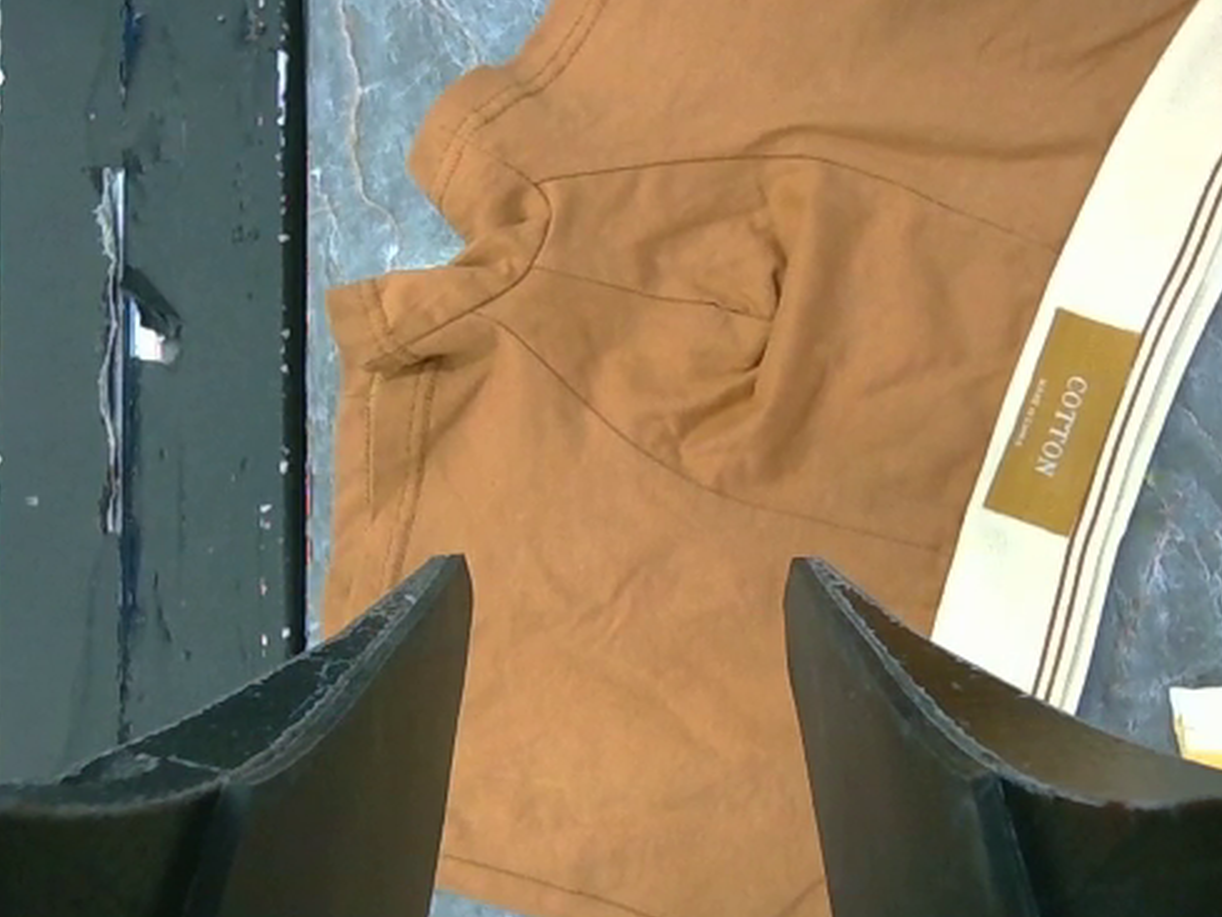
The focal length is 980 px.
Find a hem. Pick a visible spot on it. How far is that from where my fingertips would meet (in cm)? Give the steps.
Where the fingertips would meet: at (627, 593), depth ≈ 14.9 cm
Hem: at (1170, 211), depth ≈ 26.1 cm
Forward = object depth - fingertip depth = 26.1 - 14.9 = 11.2 cm
Right of the fingertips ≈ 14.5 cm
Down from the fingertips ≈ -8.7 cm
Distance = √(forward² + right² + down²) = √(11.2² + 14.5² + (-8.7)²) = 20.3 cm
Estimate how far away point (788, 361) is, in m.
0.279
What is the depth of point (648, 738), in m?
0.283
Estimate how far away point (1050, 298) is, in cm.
26.7
